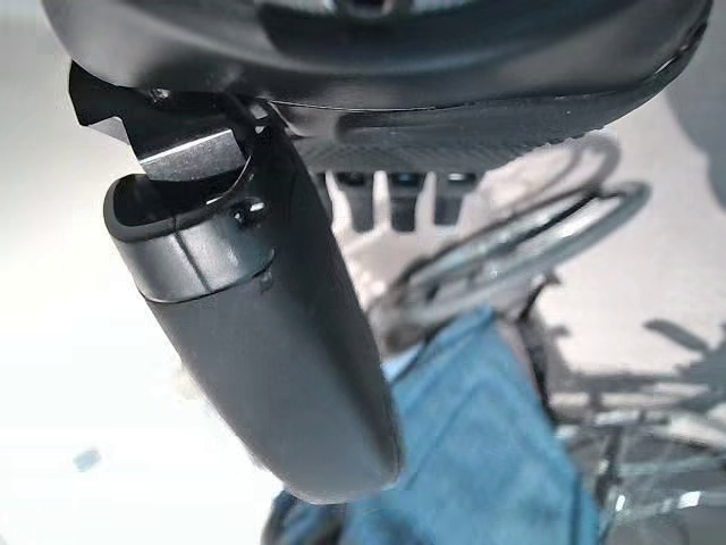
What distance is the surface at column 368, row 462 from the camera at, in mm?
77 millimetres
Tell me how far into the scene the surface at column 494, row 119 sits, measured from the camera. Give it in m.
0.064 metres
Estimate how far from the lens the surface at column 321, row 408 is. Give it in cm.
6.9 centimetres
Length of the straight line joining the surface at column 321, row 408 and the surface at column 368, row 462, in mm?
20 millimetres
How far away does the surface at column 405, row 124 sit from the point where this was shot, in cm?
6.8 centimetres
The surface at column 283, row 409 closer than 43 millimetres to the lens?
No
